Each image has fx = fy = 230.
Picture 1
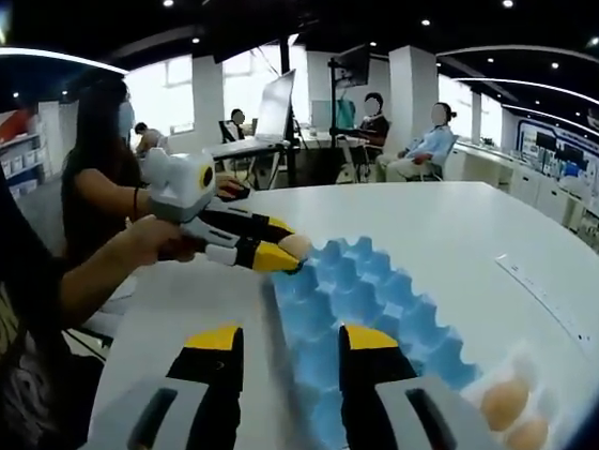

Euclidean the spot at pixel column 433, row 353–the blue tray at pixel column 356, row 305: 3.6 inches
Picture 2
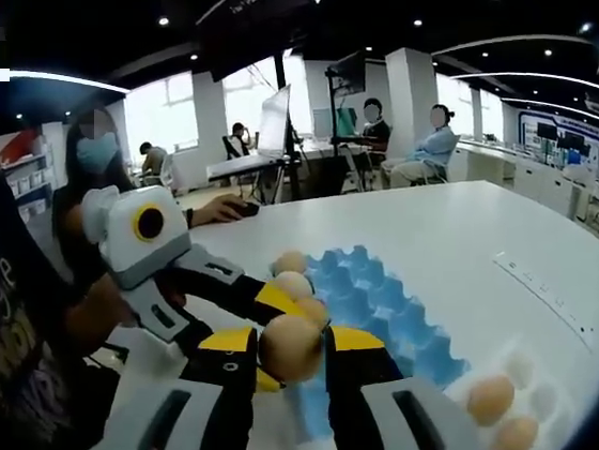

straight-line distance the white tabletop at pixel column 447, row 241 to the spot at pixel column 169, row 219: 17.6 inches
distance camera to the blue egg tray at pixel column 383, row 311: 7.8 inches
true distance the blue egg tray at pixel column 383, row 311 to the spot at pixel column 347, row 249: 7.7 inches
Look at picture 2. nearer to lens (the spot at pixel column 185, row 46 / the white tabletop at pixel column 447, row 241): the white tabletop at pixel column 447, row 241
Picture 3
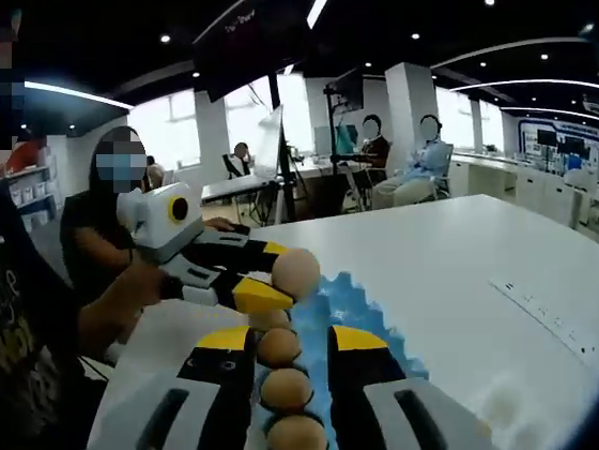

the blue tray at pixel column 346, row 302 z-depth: 10.7 inches
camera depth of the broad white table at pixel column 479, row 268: 12.3 inches
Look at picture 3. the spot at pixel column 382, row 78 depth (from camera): 159.6 inches
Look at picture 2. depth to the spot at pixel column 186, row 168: 160.4 inches
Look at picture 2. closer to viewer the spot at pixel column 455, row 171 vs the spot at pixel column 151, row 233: the spot at pixel column 151, row 233
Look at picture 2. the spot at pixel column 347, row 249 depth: 15.3 inches
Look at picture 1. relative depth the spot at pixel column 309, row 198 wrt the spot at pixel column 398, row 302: 13.6 inches
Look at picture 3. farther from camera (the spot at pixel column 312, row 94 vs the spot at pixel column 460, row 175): the spot at pixel column 312, row 94
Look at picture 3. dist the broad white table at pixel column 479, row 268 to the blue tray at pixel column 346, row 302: 11.0 inches
